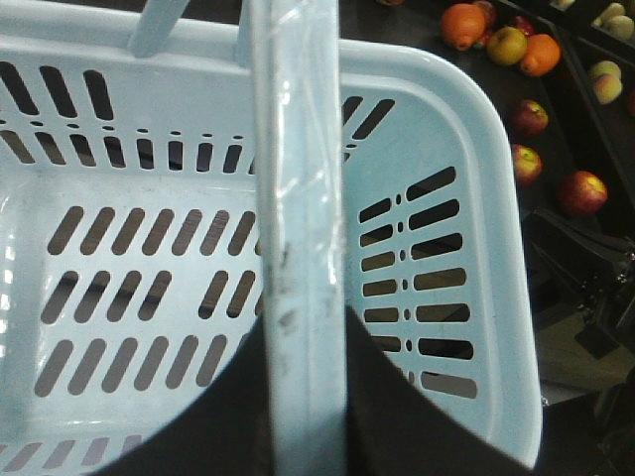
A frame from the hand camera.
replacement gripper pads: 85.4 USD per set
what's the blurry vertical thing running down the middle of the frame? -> It's a pale blue bar, which looks like the basket's handle.
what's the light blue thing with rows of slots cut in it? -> a plastic basket
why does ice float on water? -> Ice is less dense than liquid water because its molecules spread out into an open structure when it freezes.
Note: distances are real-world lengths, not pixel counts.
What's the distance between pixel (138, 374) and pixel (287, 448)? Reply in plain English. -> Between pixel (138, 374) and pixel (287, 448), the distance is 24.1 centimeters.
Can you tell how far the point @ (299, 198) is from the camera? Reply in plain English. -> The camera sees the point @ (299, 198) at a depth of 8.0 centimeters.
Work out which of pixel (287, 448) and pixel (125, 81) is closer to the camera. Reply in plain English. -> Of pixel (287, 448) and pixel (125, 81), the lower depth value goes to pixel (287, 448).
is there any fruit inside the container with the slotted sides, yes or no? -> No
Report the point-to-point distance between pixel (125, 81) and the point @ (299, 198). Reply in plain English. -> A string stretched from pixel (125, 81) to the point @ (299, 198) would measure 15.6 centimeters.
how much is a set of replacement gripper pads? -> A set of replacement gripper pads costs 85.4 USD.
